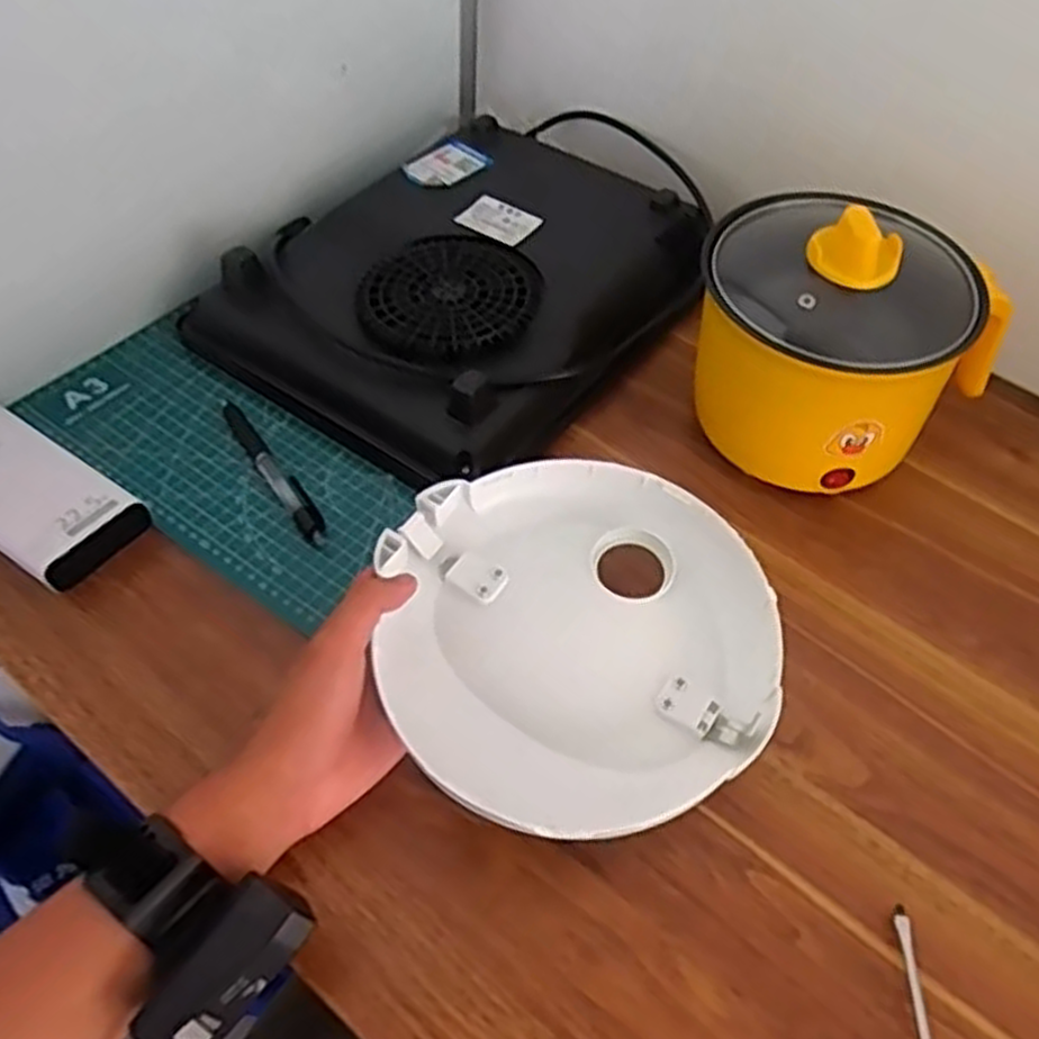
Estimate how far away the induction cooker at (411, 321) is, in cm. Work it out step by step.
Edges: (276, 402), (693, 180)
True span across the view ≈ 35.0 cm
Apparent span = √((693 − 276)² + (402 − 180)²) = 472 px
Focal length ≈ 870 px
Distance from the camera = focal length × true span / apparent span = 870 × 35.0 / 472 = 64.5 cm
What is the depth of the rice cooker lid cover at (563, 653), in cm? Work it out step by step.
Edges: (369, 650), (783, 650)
True span across the view ≈ 21.7 cm
Apparent span = 783 − 369 = 414 px
Distance from the camera = focal length × true span / apparent span = 870 × 21.7 / 414 = 45.6 cm
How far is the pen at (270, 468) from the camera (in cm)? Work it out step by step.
Edges: (224, 402), (323, 543)
True span across the view ≈ 11.1 cm
Apparent span = √((323 − 224)² + (543 − 402)²) = 172 px
Distance from the camera = focal length × true span / apparent span = 870 × 11.1 / 172 = 56.1 cm
